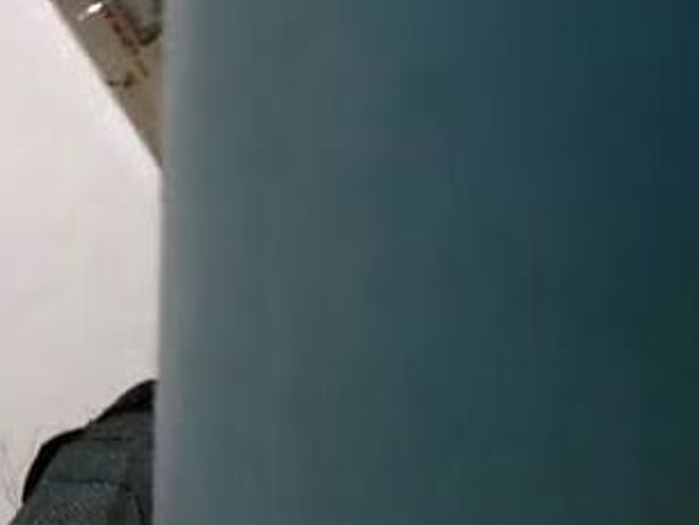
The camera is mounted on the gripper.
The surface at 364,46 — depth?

5.0 cm

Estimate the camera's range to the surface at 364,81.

5.0 cm

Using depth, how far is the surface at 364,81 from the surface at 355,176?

0.5 cm

